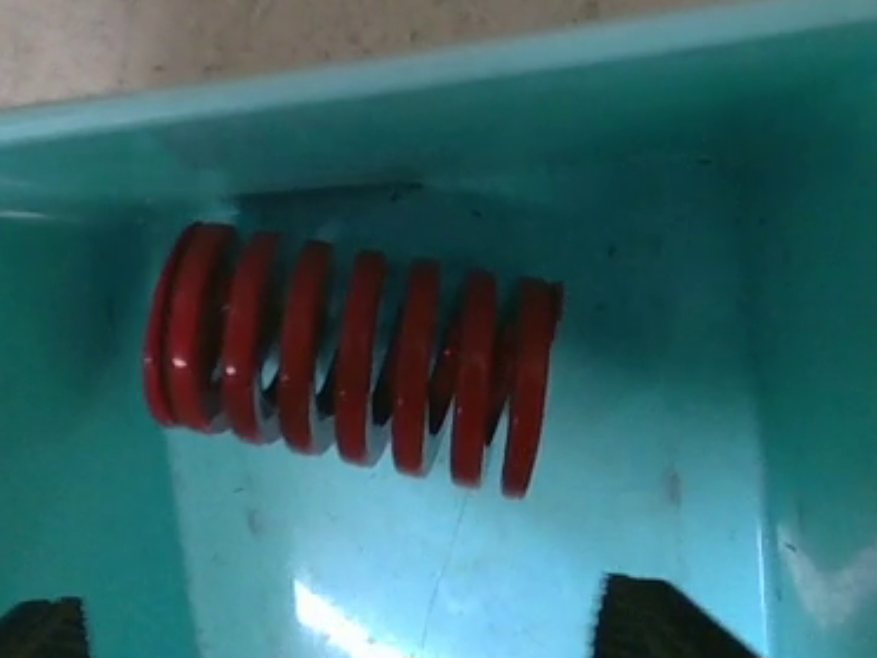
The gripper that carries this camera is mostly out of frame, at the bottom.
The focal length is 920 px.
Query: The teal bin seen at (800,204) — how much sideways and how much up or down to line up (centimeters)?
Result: 6.0 to the right / 3.3 up
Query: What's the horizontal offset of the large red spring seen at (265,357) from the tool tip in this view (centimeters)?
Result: 0.9 to the left
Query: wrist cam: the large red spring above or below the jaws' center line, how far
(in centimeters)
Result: 1.2 up
